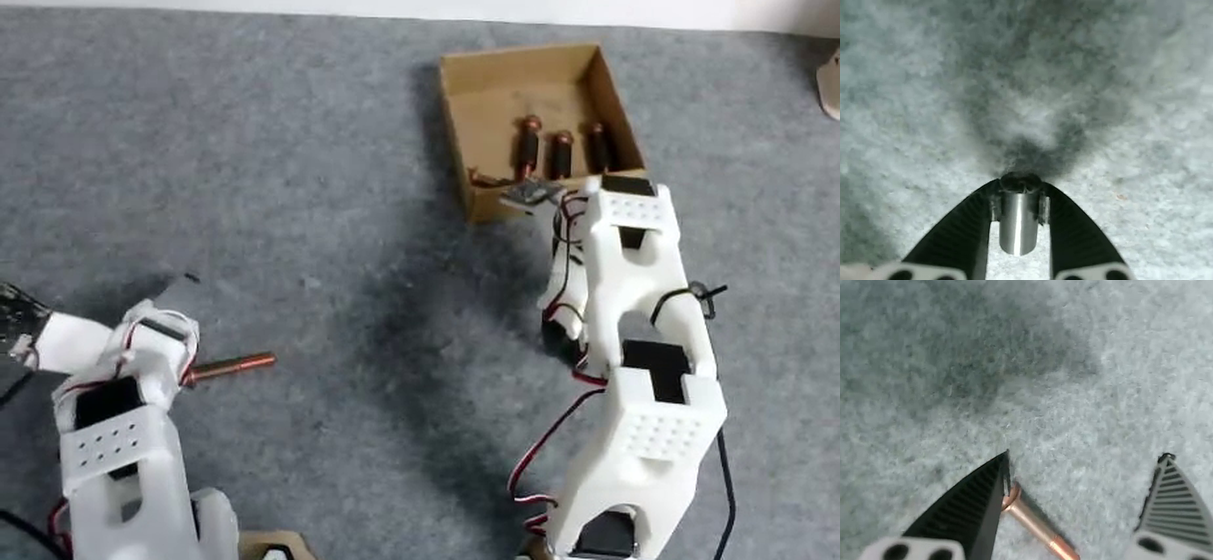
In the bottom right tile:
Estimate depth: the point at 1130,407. 18.2 cm.
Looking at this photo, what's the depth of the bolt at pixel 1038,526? 15.1 cm.
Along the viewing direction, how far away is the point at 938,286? 14.0 cm.
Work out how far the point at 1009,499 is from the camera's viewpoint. 14.4 cm.
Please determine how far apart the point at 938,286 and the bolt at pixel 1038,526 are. 13.7 cm.
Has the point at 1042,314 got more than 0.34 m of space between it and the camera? No.
